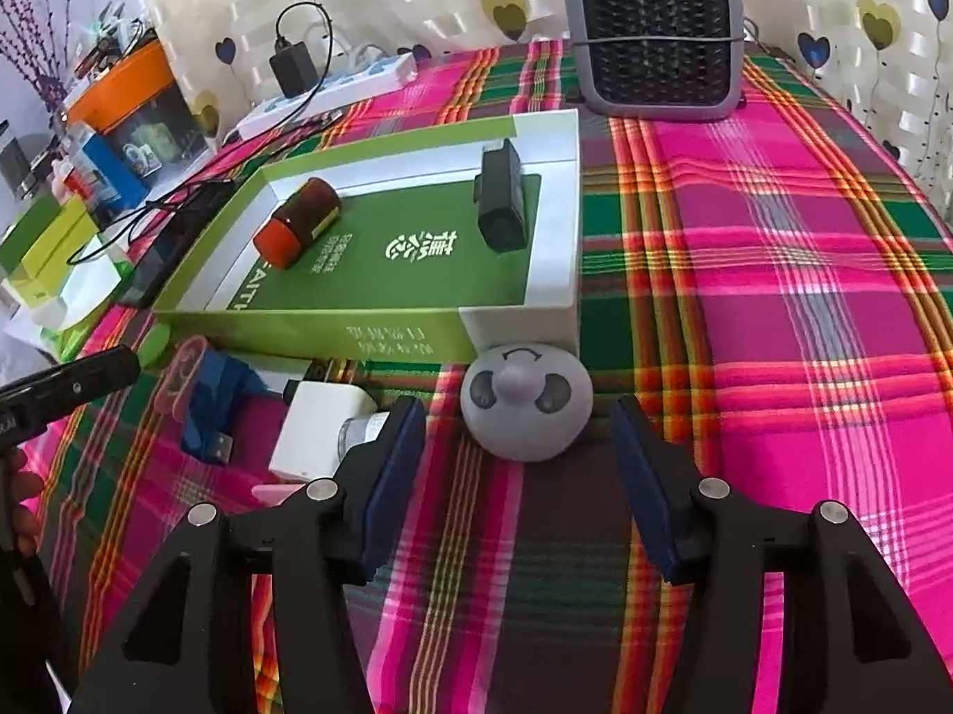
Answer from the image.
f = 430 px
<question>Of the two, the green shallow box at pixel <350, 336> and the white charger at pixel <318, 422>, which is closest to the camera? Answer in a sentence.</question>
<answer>Between the green shallow box at pixel <350, 336> and the white charger at pixel <318, 422>, the one that comes first in depth is the white charger.</answer>
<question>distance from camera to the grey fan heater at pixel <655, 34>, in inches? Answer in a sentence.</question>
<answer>From the lens, the grey fan heater at pixel <655, 34> is about 8.6 in away.</answer>
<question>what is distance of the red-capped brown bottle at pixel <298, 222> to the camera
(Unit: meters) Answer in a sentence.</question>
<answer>The distance from the camera to the red-capped brown bottle at pixel <298, 222> is 0.225 m.</answer>
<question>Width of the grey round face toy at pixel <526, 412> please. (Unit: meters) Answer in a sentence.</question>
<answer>In reality, the grey round face toy at pixel <526, 412> is 0.044 m wide.</answer>
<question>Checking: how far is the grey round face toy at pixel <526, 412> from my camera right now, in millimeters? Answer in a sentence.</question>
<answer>The estimated depth of the grey round face toy at pixel <526, 412> from the camera is 130 mm.</answer>
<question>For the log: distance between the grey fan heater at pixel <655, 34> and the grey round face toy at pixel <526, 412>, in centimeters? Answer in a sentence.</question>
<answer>A straight line from the grey fan heater at pixel <655, 34> to the grey round face toy at pixel <526, 412> would be 23.5 cm long.</answer>
